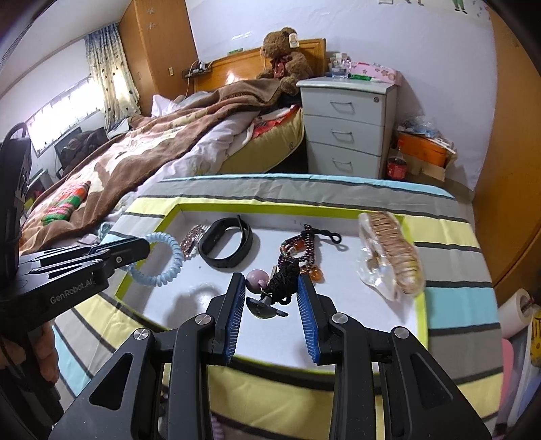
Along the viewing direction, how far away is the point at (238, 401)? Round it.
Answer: It's roughly 12 centimeters from the lens.
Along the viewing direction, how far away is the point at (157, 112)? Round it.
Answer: It's roughly 149 centimeters from the lens.
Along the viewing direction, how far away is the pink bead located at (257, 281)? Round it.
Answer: It's roughly 12 centimeters from the lens.
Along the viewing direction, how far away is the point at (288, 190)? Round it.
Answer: It's roughly 29 centimeters from the lens.
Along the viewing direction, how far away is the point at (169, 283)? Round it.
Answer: It's roughly 20 centimeters from the lens.
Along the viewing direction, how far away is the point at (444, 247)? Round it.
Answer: It's roughly 18 centimeters from the lens.
